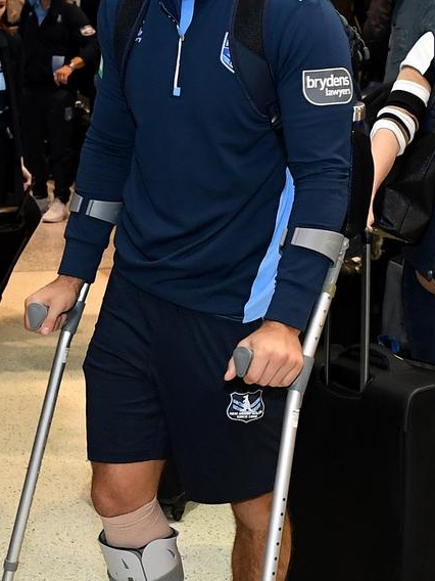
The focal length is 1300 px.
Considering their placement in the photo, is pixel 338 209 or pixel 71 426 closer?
pixel 338 209

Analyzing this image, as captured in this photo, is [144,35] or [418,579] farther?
[418,579]

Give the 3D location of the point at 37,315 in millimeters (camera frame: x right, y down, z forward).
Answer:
(-347, 48, 2503)

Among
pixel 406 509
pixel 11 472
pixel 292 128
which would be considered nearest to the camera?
pixel 292 128

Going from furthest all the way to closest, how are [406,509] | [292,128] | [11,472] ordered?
1. [11,472]
2. [406,509]
3. [292,128]

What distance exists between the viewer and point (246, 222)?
233 centimetres

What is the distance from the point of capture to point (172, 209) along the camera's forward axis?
7.69 feet

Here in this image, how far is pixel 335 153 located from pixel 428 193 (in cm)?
89

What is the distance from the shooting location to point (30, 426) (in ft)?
15.4

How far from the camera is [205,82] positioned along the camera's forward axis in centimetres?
224

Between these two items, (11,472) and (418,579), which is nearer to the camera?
(418,579)

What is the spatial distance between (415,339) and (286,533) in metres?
0.90

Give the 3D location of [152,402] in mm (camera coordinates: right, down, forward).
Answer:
(-122, 210, 2457)

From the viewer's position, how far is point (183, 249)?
2344 millimetres

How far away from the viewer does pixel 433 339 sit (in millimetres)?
3216

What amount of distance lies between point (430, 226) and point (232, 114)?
1.01 metres

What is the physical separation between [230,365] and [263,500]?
16.4 inches

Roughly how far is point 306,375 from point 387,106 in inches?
39.5

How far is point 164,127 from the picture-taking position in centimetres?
230

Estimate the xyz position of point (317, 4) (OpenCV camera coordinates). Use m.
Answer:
(0.17, -0.48, 2.19)

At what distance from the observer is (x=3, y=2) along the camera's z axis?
5.71 m

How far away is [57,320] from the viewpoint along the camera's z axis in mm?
2558

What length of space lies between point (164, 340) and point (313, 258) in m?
0.36
